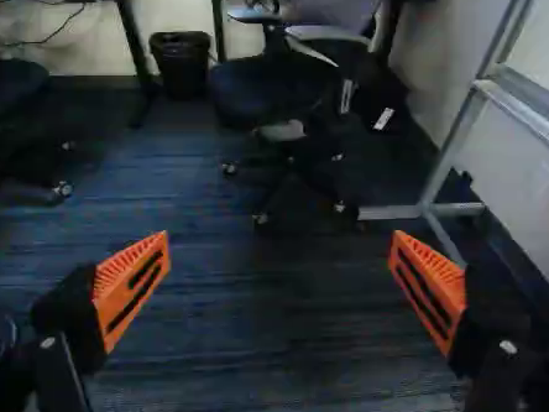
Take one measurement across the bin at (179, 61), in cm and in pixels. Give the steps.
Actual size: about 46.1 cm
Edge pixels: (179, 31), (179, 100)
Apparent size = 100 - 31 = 69 px
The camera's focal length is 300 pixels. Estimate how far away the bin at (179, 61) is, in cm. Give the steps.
Depth = focal length * actual size / apparent size = 300 * 46.1 / 69 = 200.4 cm
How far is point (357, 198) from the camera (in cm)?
143.1
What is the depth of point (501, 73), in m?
0.830
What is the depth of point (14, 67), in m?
1.212
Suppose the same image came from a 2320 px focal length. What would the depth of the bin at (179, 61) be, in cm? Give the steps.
Depth = focal length * actual size / apparent size = 2320 * 46.1 / 69 = 1550.0 cm
